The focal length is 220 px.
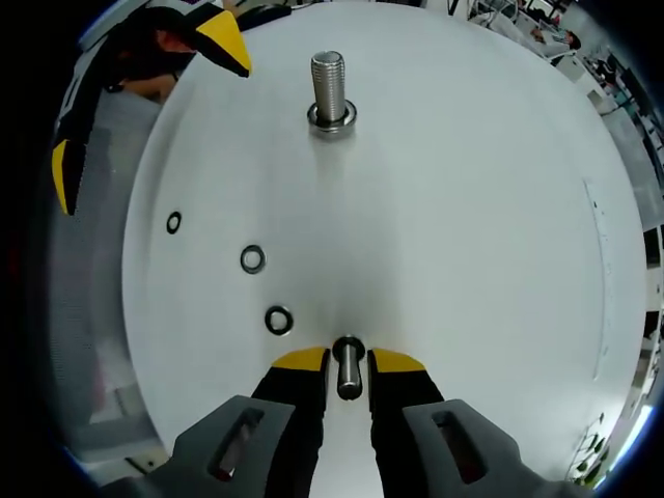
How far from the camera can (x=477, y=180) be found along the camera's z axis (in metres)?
0.143

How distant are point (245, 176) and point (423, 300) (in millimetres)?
153

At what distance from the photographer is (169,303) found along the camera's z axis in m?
0.135

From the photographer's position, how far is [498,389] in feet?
0.384

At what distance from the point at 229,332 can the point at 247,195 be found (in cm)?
9.7

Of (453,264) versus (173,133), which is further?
(173,133)

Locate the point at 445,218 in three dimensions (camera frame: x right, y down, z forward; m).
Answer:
(0.073, -0.024, 0.139)

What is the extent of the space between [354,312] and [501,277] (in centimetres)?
11.3

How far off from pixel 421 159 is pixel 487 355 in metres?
0.154

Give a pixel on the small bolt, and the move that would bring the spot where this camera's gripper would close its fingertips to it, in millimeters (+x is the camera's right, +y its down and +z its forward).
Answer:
[349,374], offset (0, -9, -39)

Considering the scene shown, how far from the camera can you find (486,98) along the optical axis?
0.523 ft

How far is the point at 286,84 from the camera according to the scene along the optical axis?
0.535 ft

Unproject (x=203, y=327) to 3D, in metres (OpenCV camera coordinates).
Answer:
(-0.099, 0.053, 0.132)

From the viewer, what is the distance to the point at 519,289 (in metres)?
0.129

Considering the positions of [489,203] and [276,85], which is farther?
[276,85]

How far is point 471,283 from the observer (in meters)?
0.132

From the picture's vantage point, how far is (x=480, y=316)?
0.419ft
